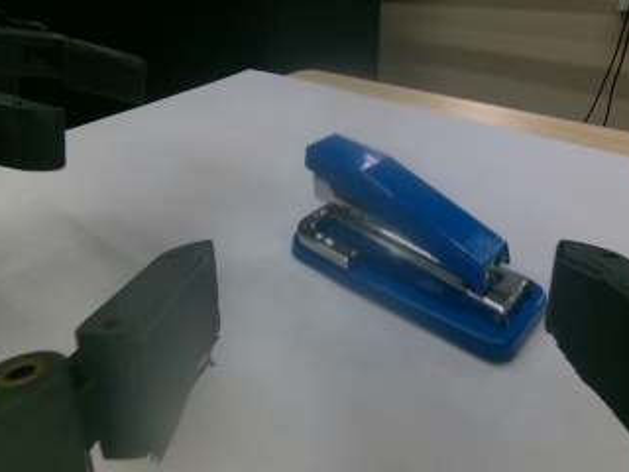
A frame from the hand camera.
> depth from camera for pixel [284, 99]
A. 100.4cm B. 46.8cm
B
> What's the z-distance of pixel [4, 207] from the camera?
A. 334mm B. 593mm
A
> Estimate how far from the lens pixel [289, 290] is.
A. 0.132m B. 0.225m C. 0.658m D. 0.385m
B
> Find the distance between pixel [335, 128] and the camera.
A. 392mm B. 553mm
A
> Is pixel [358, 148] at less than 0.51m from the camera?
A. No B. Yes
B
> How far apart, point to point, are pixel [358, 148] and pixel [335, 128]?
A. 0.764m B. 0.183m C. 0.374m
B
